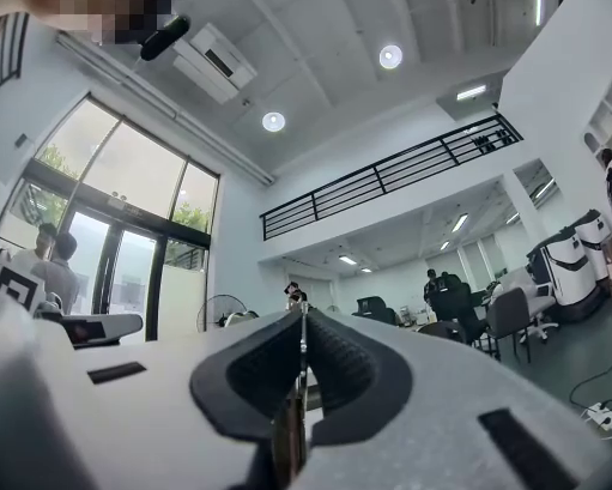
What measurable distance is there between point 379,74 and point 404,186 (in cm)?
373.9

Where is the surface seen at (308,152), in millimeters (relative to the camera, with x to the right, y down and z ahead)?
(72, -2645, 4776)

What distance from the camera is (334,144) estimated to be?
179.61 inches

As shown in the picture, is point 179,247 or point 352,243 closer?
point 179,247

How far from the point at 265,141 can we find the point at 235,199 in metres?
2.51

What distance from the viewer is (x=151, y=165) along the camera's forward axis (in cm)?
295.9

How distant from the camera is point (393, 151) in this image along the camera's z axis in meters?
3.61

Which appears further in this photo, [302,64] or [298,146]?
[298,146]

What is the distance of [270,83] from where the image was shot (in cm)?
368.0

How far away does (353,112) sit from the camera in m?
4.23

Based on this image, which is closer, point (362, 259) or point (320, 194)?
point (320, 194)

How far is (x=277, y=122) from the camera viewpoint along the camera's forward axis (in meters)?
3.83

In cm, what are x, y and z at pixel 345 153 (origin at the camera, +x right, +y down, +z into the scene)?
(105.2, -237.5, 431.7)

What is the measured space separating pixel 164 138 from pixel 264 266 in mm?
4108

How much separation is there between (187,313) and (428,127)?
657.0 centimetres

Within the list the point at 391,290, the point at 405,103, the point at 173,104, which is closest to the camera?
the point at 173,104

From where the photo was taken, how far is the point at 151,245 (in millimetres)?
2769

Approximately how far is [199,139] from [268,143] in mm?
2497

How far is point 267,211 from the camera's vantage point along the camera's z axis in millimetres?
5283

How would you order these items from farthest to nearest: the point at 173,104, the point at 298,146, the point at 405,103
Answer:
the point at 298,146 > the point at 405,103 > the point at 173,104

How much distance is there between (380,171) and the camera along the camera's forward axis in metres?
3.64

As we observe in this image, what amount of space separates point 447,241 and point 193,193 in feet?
27.29

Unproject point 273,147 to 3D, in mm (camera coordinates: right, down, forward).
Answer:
(-1139, -3369, 5693)
